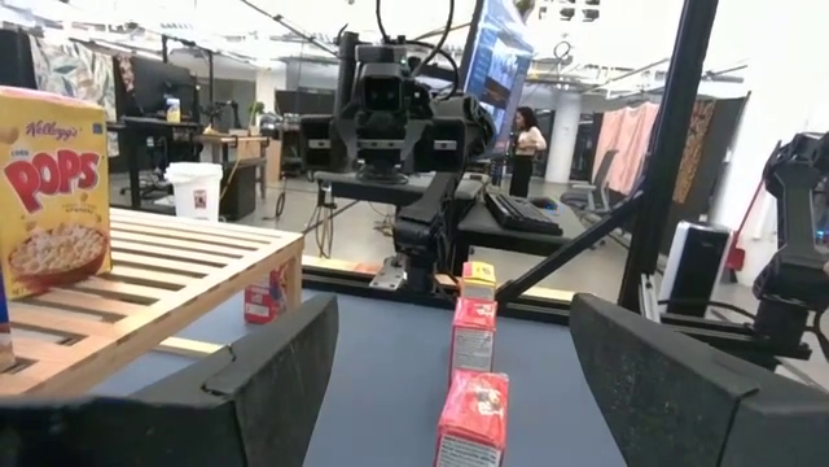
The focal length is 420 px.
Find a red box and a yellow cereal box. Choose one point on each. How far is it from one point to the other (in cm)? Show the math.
Red box: pixel (473, 323), depth ≈ 40.8 cm
Yellow cereal box: pixel (53, 125), depth ≈ 26.4 cm
Gap in the image plane ≈ 32.5 cm
Depth gap = 40.8 - 26.4 = 14.4 cm
Total distance = √(gap in the image plane² + depth gap²) = √(32.5² + 14.4²) = 35.5 cm
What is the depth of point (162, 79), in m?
3.73
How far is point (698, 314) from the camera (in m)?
0.78
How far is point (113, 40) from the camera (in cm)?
484.3
